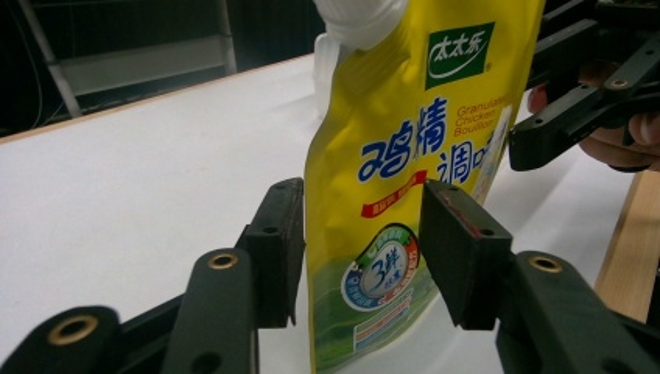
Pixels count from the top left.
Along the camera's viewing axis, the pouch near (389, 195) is 0.133m out.
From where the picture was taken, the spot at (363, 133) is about 0.115m away.
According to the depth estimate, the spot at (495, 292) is 0.076m from the camera.
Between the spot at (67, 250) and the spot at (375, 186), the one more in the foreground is the spot at (375, 186).
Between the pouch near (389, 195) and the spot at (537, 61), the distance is 0.154m.
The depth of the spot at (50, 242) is 0.263m.
